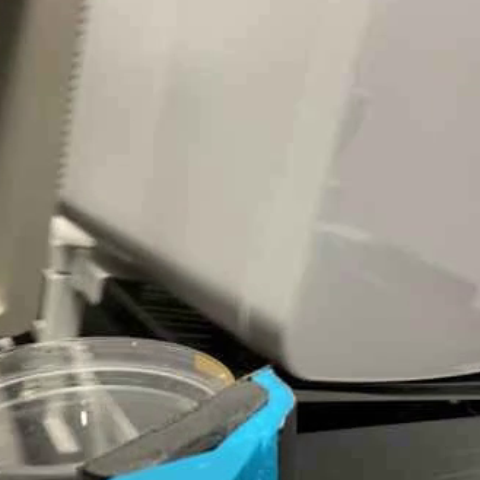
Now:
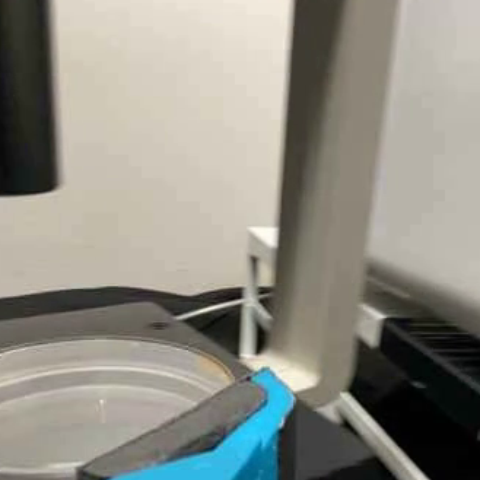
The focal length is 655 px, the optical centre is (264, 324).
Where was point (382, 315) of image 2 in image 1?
[104, 274]
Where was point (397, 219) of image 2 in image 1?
[124, 185]
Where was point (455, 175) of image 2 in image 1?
[170, 149]
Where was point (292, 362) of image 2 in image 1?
out of view
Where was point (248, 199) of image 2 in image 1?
hidden
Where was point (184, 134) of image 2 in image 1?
out of view
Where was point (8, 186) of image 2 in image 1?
out of view
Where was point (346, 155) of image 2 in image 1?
[37, 99]
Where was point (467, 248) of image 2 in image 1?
[173, 216]
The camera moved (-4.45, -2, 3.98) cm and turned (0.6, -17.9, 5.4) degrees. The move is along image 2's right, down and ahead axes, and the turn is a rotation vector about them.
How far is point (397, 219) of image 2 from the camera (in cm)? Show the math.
Same point in image 1: (124, 185)
Lens distortion: small
With the camera's turn undone = (124, 185) rotated by (-0.6, 17.9, -5.4) degrees = (319, 199)
Shift in x = 319 - 397 = -78 px
Pixels from centre = 319 - 264 = 55 px
Depth = (focal length * move right - pixels from centre * move ahead) / shift = (655 * (-4.45) - 55 * 3.98) / (-78) = (-2914.75 - 218.9) / (-78) = -3133.65 / (-78) = 40.2 cm
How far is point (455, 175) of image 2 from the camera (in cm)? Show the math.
Same point in image 1: (170, 149)
Lens distortion: small
With the camera's turn undone = (170, 149) rotated by (-0.6, 17.9, -5.4) degrees = (360, 156)
Shift in x = 360 - 455 = -95 px
Pixels from centre = 360 - 264 = 96 px
Depth = (focal length * move right - pixels from centre * move ahead) / shift = (655 * (-4.45) - 96 * 3.98) / (-95) = (-2914.75 - 382.08) / (-95) = -3296.83 / (-95) = 34.7 cm
